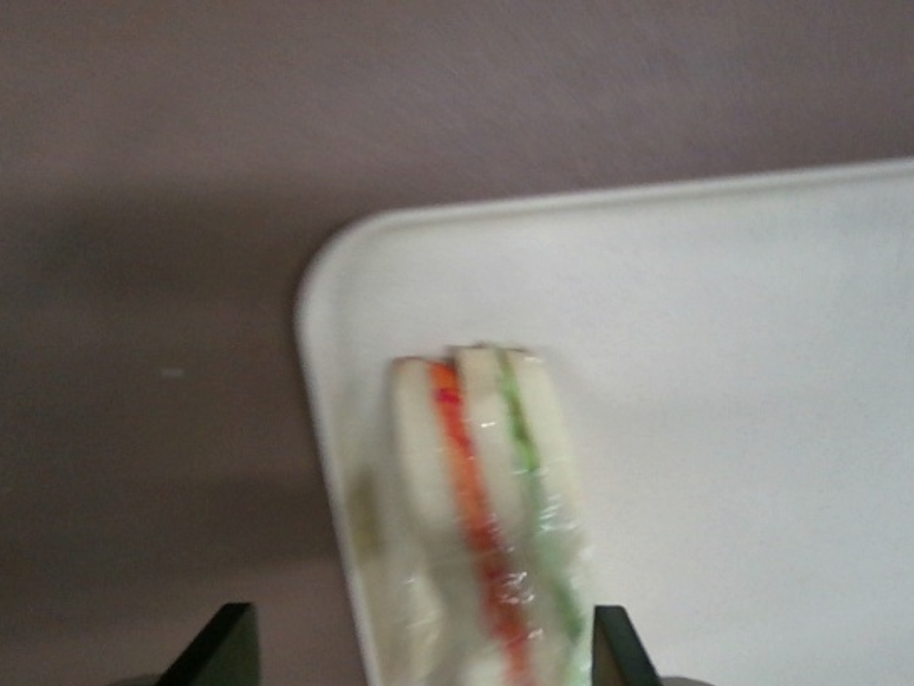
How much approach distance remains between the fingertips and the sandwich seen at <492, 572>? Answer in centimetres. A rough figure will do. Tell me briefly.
Close to 2 centimeters.

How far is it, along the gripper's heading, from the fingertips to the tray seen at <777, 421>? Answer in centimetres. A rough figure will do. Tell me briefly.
Close to 9 centimeters.

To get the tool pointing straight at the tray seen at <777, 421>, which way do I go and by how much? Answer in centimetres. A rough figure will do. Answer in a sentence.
Move 13 centimeters to the right and 3 centimeters up to align with the tray seen at <777, 421>.

